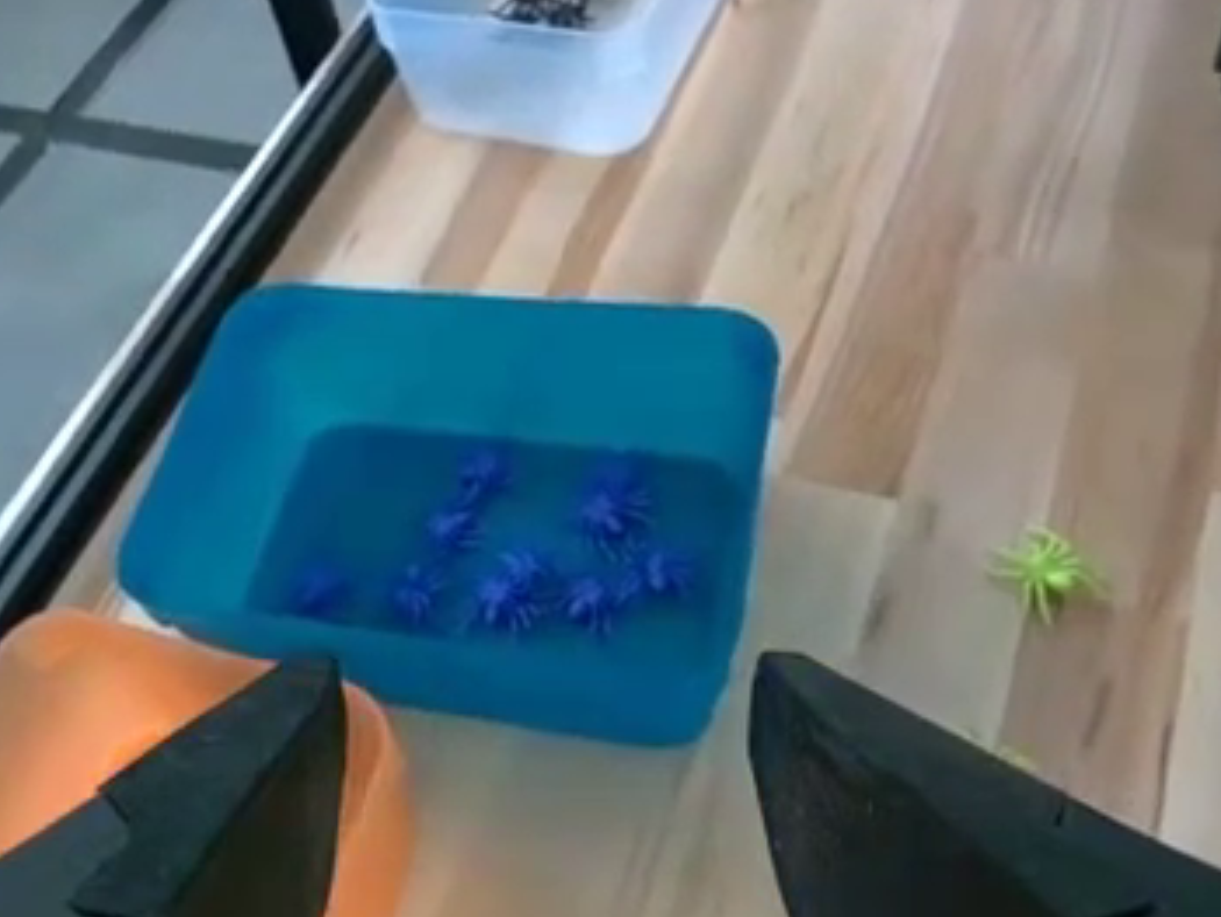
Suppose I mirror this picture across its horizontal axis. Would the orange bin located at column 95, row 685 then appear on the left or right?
left

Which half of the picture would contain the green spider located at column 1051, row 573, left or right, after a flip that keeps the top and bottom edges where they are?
left

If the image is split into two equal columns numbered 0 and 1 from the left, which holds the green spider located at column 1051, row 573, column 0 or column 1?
column 1

